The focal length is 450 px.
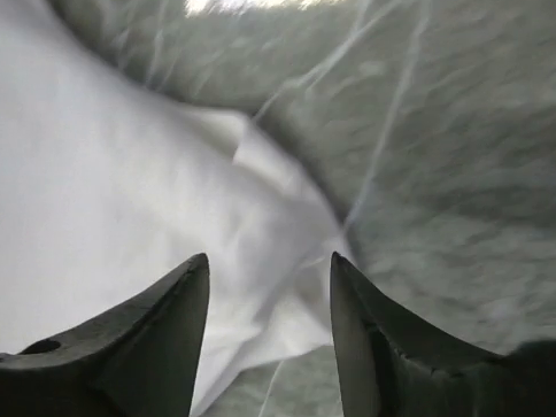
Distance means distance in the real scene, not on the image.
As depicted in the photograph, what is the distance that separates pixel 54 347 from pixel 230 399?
0.197 m

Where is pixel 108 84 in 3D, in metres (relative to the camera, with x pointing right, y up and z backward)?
(-0.070, 0.051, -0.186)

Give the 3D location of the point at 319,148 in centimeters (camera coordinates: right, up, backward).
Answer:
(1.6, 2.3, -17.7)

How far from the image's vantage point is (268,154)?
0.575ft

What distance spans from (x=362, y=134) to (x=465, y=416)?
13.3 cm

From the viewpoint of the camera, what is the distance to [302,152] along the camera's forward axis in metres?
0.180

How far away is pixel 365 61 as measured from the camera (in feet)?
0.520

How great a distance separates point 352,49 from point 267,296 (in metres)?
0.096

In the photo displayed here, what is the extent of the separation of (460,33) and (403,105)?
0.094 feet

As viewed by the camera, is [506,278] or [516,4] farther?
[506,278]

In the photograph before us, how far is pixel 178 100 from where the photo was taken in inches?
7.50

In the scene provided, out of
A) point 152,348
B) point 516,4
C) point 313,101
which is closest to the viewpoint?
point 152,348

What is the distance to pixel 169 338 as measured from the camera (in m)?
0.101

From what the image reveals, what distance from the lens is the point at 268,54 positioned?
0.170 meters

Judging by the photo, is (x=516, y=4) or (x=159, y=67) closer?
(x=516, y=4)

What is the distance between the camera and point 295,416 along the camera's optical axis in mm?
241

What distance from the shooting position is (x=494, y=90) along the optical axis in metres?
0.148

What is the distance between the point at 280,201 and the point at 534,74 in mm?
95

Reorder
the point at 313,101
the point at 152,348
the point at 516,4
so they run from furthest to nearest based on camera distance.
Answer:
the point at 313,101, the point at 516,4, the point at 152,348

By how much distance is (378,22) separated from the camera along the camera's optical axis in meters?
0.152

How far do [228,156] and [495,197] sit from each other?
100 mm

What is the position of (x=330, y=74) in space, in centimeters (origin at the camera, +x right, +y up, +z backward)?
(1.9, 4.9, -16.4)
